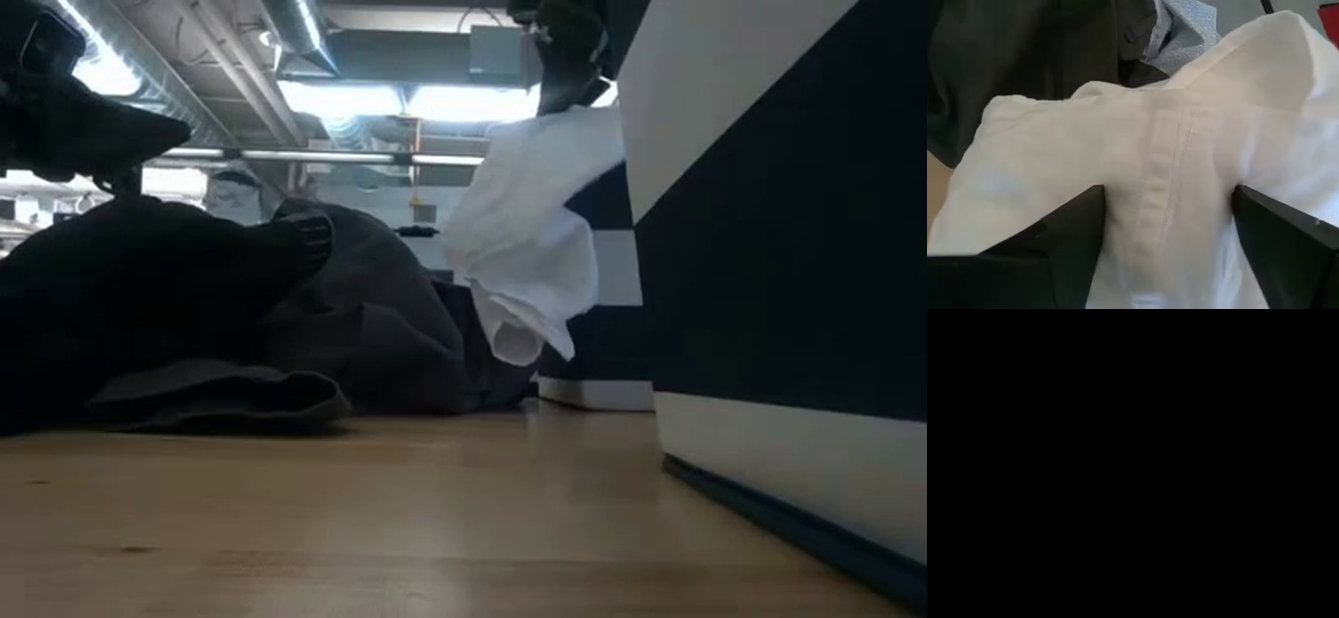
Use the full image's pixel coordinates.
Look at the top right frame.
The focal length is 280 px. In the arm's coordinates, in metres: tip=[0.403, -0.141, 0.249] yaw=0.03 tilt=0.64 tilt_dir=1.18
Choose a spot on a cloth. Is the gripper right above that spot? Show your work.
Cloth: pixel (1166, 197)
Spot straight below the gripper: (1170, 202)
Offset right in the picture ≈ -0.005 m
Offset up in the picture ≈ 0.001 m
Picture right, in the arm's axes = (cos(yaw), sin(yaw)) = (cos(0.03), sin(0.03)) = (1.000, 0.030)
Picture up, in the arm's axes = (-sin(yaw), cos(yaw)) = (-0.030, 1.000)
Move = offset right · picture right + offset up · picture up = -0.005 · (1.000, 0.030) + 0.001 · (-0.030, 1.000) = (-0.005, 0.001) m
Goal = tip + move = (0.403, -0.141) + (-0.005, 0.001) = (0.398, -0.140) m
Length of the move = √((-0.005)² + 0.001²) = 0.005 m
Lined up (within 0.02 m)? 0.005 < 0.02, so yes
